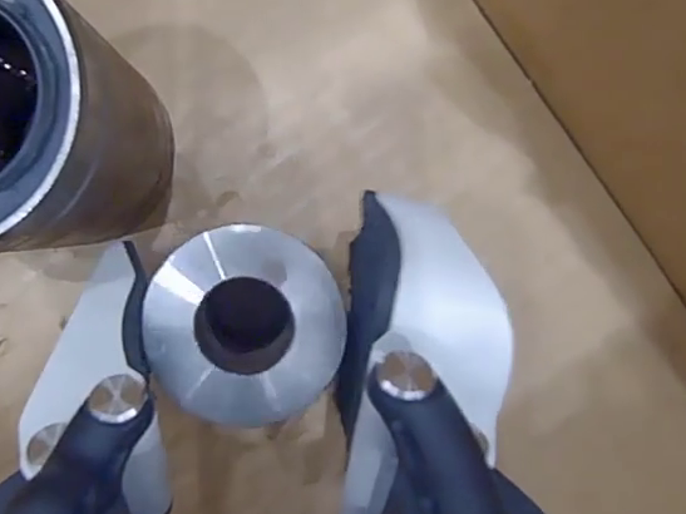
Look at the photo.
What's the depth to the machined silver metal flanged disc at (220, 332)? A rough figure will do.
~10 cm
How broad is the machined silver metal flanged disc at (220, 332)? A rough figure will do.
~3 cm
